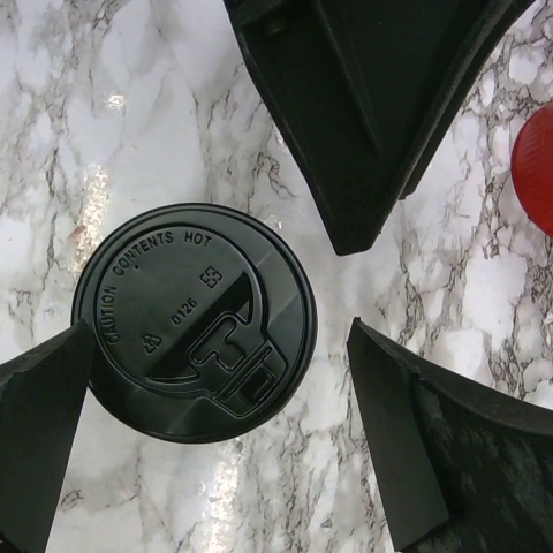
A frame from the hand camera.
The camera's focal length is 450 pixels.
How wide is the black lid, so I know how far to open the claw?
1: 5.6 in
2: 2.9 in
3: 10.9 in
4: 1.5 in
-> 2
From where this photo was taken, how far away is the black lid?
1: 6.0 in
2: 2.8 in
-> 1
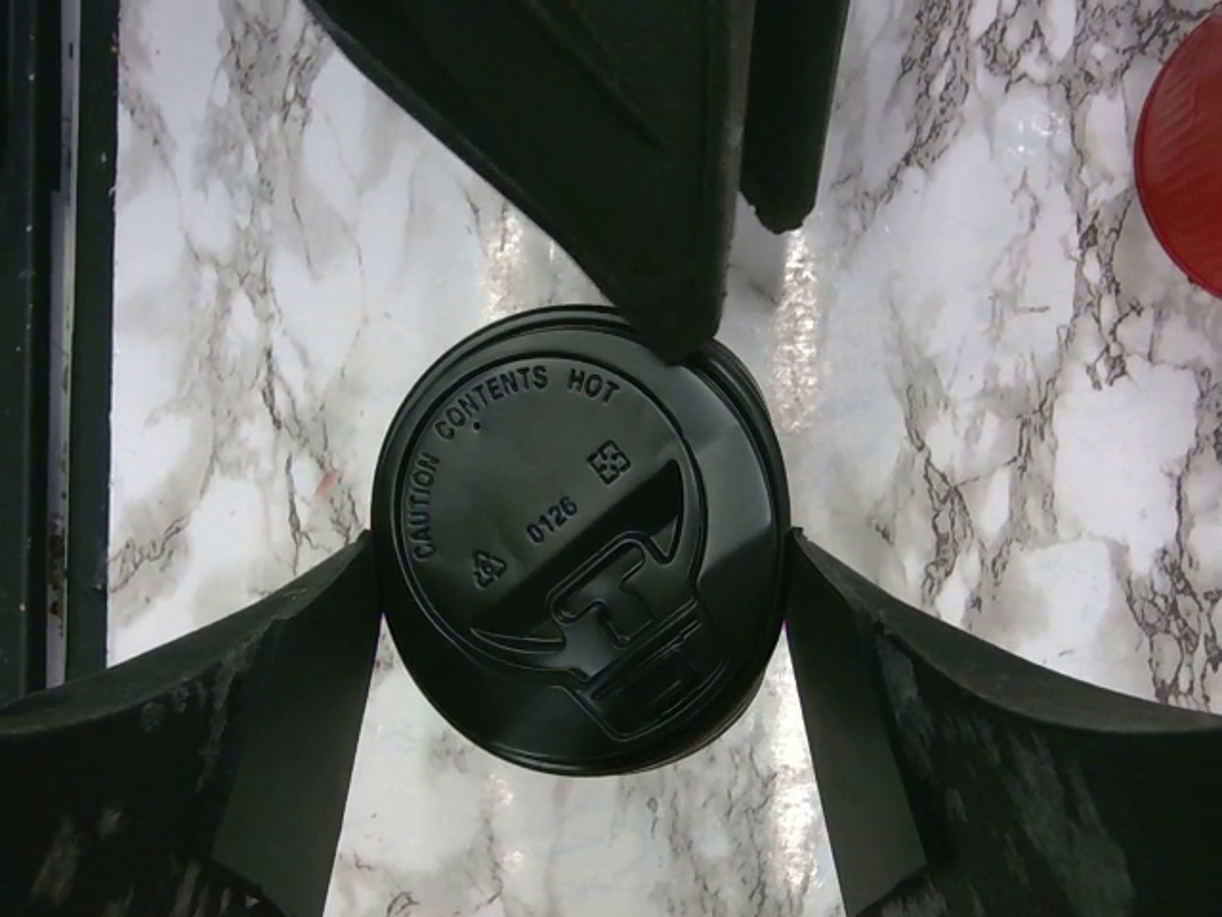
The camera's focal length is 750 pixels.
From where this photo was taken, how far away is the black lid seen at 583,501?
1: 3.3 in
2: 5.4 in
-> 2
